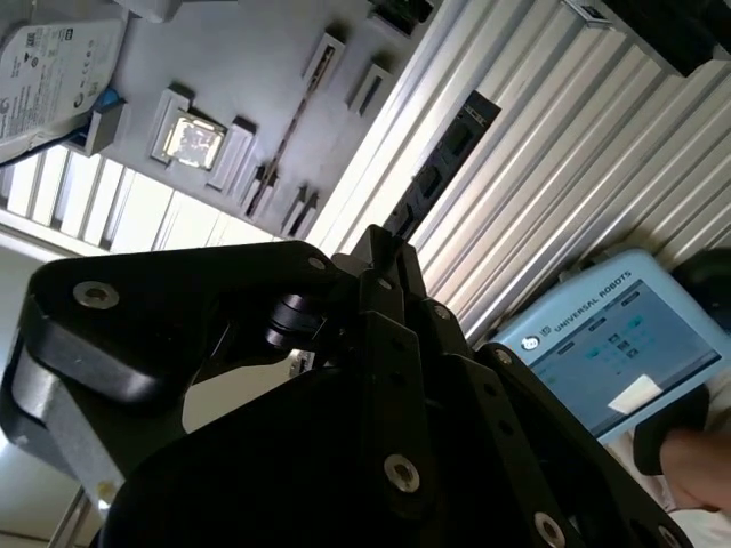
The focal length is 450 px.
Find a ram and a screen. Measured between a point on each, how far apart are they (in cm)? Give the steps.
Ram: pixel (447, 148), depth ≈ 14.3 cm
Screen: pixel (604, 344), depth ≈ 43.2 cm
Gap across the image ≈ 23.2 cm
Depth gap = 43.2 − 14.3 = 28.9 cm
Total distance = √(gap across the image² + depth gap²) = √(23.2² + 28.9²) = 37.1 cm
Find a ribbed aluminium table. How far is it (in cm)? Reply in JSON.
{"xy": [549, 171], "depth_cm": 36.6}
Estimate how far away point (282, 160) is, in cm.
34.5
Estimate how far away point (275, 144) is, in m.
0.338
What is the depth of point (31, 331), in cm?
6.8
